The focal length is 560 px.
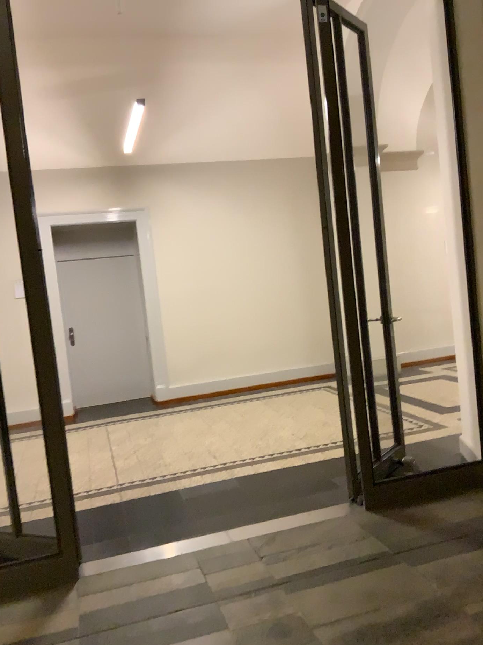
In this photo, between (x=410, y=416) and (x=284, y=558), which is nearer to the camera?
(x=284, y=558)

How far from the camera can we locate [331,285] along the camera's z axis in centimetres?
334

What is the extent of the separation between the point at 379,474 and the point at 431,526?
20.2 inches

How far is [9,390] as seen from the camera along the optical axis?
10.4 ft

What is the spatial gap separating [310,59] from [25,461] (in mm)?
3544

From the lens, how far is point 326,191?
332cm

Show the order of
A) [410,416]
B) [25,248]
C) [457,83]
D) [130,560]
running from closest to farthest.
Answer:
1. [25,248]
2. [130,560]
3. [457,83]
4. [410,416]

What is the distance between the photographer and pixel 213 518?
11.2ft

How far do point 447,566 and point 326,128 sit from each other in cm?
236

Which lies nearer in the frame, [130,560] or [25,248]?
[25,248]

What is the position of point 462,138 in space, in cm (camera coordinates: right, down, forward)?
(137, -114, 347)

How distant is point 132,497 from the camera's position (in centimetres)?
384

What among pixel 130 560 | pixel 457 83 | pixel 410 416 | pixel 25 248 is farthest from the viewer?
pixel 410 416

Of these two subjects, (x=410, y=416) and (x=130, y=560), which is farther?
(x=410, y=416)

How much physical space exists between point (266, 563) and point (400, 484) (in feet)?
3.42

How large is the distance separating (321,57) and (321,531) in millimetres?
2663

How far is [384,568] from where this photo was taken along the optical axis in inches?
104

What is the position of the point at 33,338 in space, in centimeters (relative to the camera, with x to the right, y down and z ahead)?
(-104, 8, 279)

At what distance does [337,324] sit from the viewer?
11.1ft

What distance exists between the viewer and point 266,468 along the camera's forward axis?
13.8ft

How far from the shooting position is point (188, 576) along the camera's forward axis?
2.76 m

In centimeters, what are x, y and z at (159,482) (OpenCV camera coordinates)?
(-61, 118, 414)

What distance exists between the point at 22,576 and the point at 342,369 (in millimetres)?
2067
